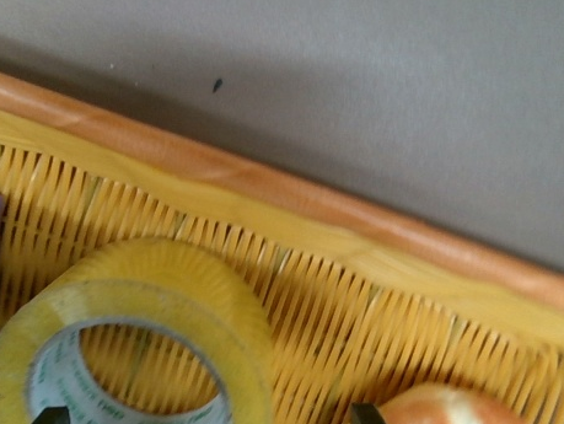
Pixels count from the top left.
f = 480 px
Input: Tell me how far it is between the spot at x=86, y=388 and the spot at x=84, y=63.
A: 72 millimetres
B: 34 millimetres
C: 149 millimetres
Output: C
Input: Which has the larger depth value, the spot at x=84, y=63 or the spot at x=435, y=252?
A: the spot at x=435, y=252
B: the spot at x=84, y=63
Output: B
Input: Distance of the spot at x=86, y=388 from the lens?
A: 217 millimetres
B: 325 millimetres
C: 487 millimetres
D: 728 millimetres
Output: A
